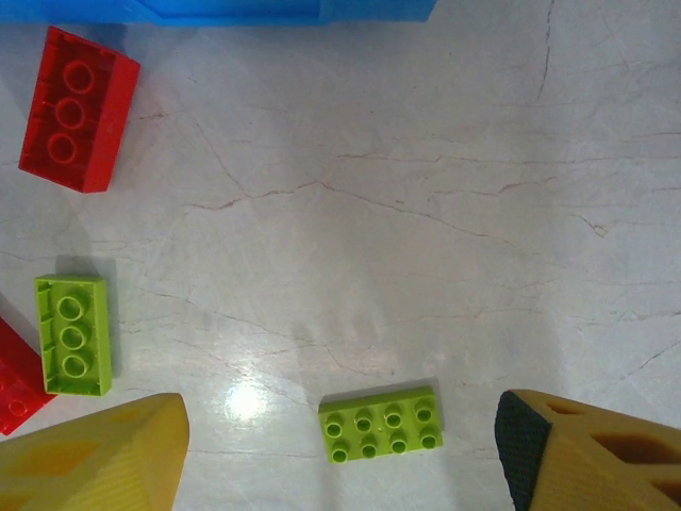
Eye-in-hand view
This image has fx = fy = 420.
dist the surface at (519, 187) to the surface at (212, 294): 16.6 centimetres
the surface at (166, 330) z-depth: 22.7 centimetres
the surface at (519, 187) z-depth: 20.6 centimetres
the surface at (212, 294) z distance from camera: 22.2 centimetres
depth reading for the surface at (113, 64): 18.1 centimetres
the surface at (429, 19) distance to camera: 19.2 centimetres
